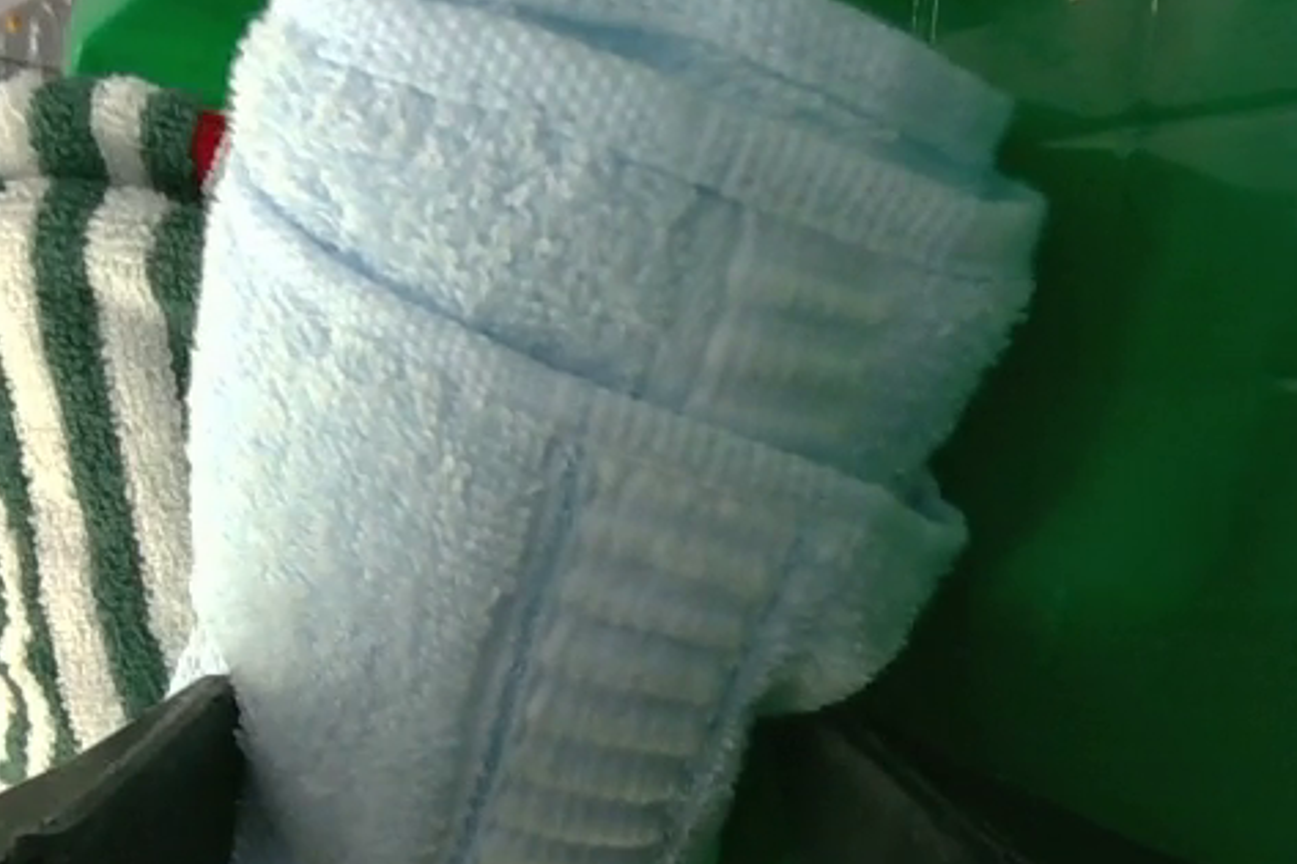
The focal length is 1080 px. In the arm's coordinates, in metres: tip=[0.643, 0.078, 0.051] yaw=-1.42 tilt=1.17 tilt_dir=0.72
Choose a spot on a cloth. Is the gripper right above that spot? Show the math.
Cloth: pixel (615, 253)
Going straight down, the gripper lands at: (679, 677)
Error right in the image ≈ 0.052 m, after correcting for the viewing angle (in raw pixels, the point is left of the landing spot)
Error up in the image ≈ 0.045 m
Image right, in the arm's axes = (cos(yaw), sin(yaw)) = (cos(-1.42), sin(-1.42)) = (0.150, -0.989)
Image up, in the arm's axes = (-sin(yaw), cos(yaw)) = (0.989, 0.150)
Move = error right × image right + error up × image up = 0.052 × (0.150, -0.989) + 0.045 × (0.989, 0.150) = (0.052, -0.045) m
New position = tip + move = (0.643, 0.078) + (0.052, -0.045) = (0.695, 0.033) m
Distance to move = √(0.052² + (-0.045)²) = 0.069 m
Lined up (within 0.02 m)? 0.069 ≥ 0.02, so no
